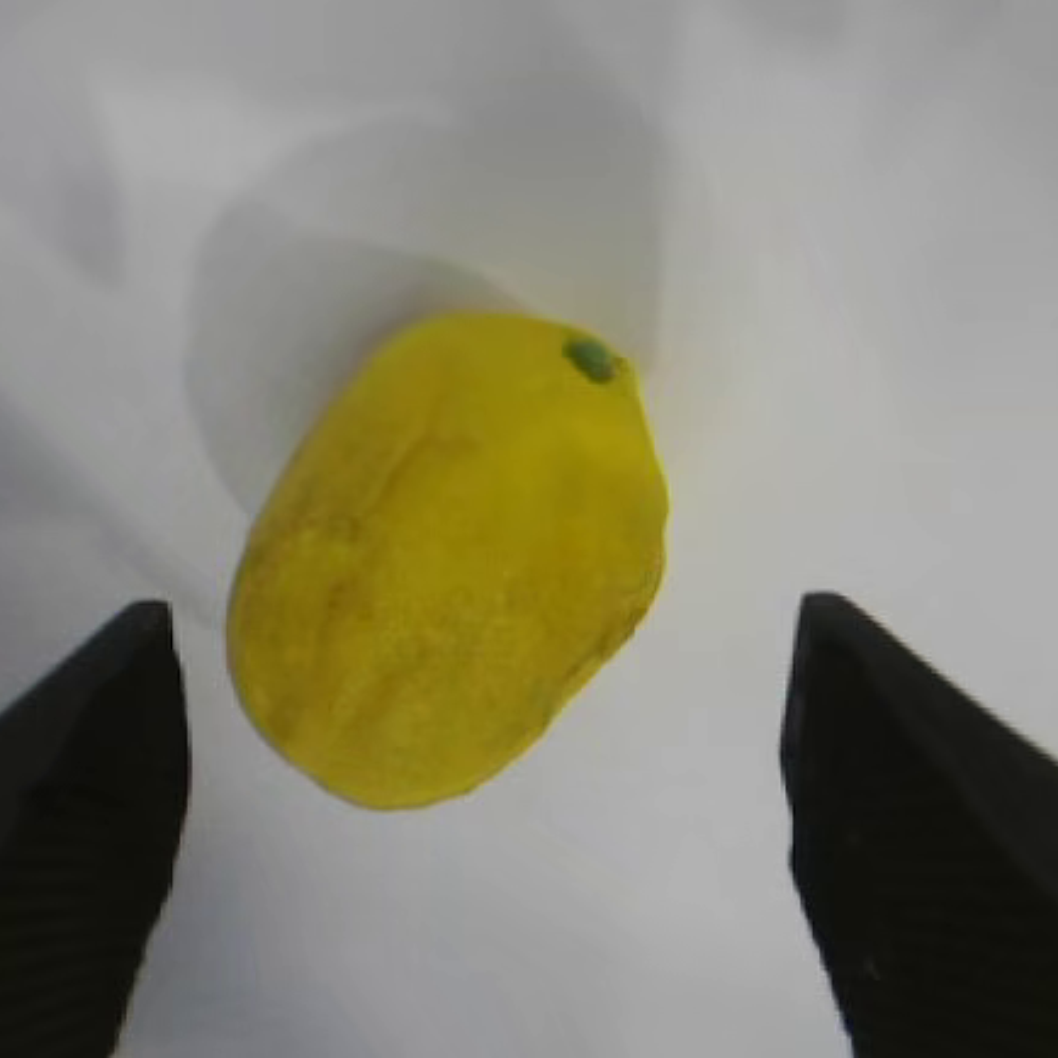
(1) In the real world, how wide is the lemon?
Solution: The width across the lemon works out to 4.3cm.
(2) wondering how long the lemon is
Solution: From one end to the other, the lemon is roughly 6.0cm.
